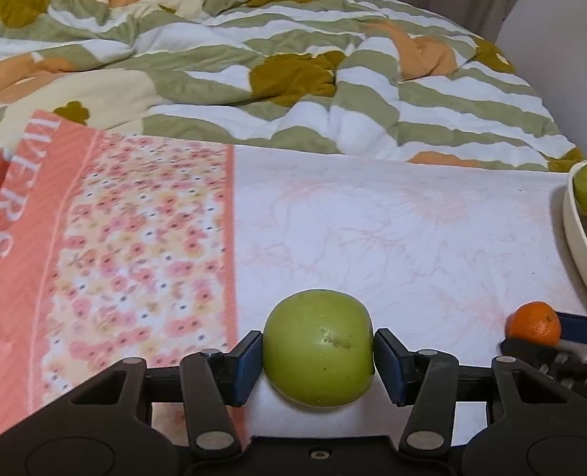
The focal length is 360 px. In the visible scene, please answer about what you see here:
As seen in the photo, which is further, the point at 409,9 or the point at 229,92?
the point at 409,9

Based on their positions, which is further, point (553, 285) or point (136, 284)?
point (553, 285)

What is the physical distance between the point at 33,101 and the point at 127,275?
1.628 feet

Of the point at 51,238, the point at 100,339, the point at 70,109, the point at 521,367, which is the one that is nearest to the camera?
the point at 521,367

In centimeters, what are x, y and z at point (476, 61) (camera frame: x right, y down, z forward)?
(48.8, -49.5, 79.7)

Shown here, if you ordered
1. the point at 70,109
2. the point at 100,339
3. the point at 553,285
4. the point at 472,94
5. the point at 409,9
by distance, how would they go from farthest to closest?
the point at 409,9
the point at 472,94
the point at 70,109
the point at 553,285
the point at 100,339

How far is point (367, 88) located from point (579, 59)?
0.79 meters

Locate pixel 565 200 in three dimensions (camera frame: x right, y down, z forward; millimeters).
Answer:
(233, -37, 242)

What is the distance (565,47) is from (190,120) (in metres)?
1.10

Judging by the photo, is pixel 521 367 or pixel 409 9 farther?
pixel 409 9

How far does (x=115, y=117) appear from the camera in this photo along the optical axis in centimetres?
48.3

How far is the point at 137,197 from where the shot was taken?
20.9 centimetres

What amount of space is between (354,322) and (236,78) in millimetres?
537

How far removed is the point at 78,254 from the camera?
18.2 centimetres

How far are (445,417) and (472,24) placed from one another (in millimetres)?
1531

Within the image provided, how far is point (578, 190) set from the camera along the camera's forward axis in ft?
0.77

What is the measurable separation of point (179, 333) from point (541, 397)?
0.16 metres

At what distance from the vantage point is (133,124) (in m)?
0.49

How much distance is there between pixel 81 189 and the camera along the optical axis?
209 millimetres

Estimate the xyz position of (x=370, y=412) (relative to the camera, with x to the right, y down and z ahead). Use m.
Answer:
(0.038, 0.088, 0.161)

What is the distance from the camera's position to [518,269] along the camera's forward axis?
8.76 inches

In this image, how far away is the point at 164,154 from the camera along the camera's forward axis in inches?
10.00

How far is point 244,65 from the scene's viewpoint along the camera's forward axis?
0.58 m
